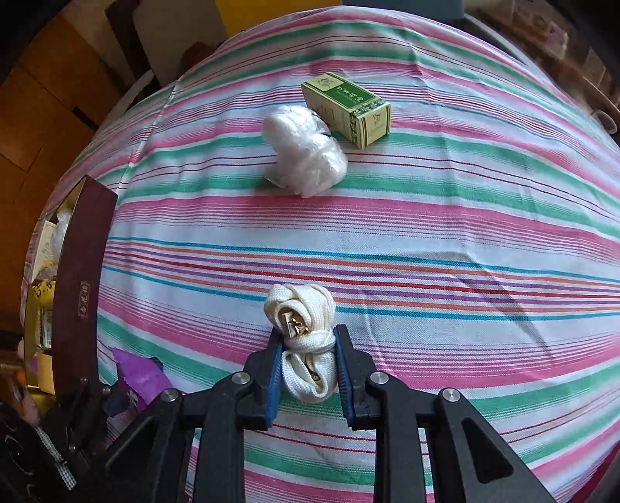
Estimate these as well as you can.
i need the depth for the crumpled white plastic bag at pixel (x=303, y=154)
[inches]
5.0 inches.
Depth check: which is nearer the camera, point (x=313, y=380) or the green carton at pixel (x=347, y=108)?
Point (x=313, y=380).
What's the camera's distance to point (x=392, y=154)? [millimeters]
148 millimeters.
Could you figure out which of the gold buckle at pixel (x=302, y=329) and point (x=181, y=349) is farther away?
Point (x=181, y=349).
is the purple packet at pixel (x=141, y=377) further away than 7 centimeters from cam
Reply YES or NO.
YES.
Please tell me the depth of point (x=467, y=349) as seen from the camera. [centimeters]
10.3 centimeters.
